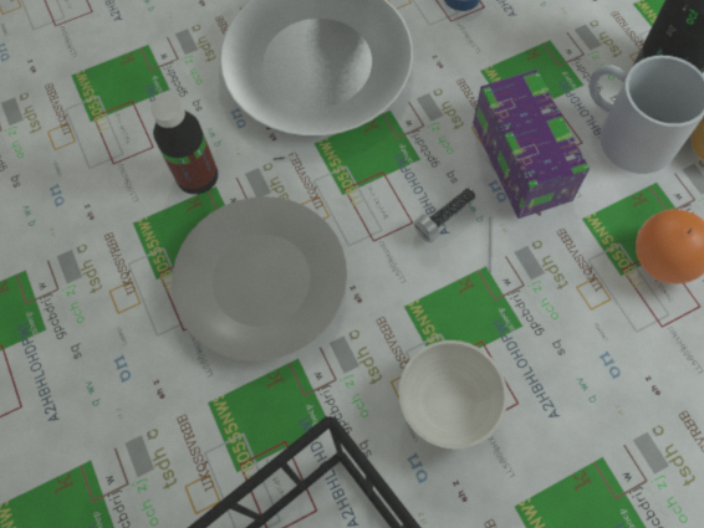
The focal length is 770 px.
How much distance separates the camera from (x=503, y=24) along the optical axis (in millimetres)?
946

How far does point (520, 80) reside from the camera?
0.824m

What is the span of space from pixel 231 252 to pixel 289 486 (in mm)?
251

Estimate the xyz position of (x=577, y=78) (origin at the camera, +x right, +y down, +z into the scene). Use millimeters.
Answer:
(271, -223, 913)

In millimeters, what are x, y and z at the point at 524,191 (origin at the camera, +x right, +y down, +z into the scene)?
(179, -75, 799)

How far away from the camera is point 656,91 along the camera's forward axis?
85.4 cm

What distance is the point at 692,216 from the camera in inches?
30.39

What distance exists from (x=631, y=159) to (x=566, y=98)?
0.114 metres

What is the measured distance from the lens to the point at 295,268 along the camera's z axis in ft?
2.726

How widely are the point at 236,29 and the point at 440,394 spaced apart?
49.9cm

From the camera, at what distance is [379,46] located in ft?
3.046

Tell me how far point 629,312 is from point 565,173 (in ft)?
0.533

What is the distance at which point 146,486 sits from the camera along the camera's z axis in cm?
75.9

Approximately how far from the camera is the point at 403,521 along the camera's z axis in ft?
1.814
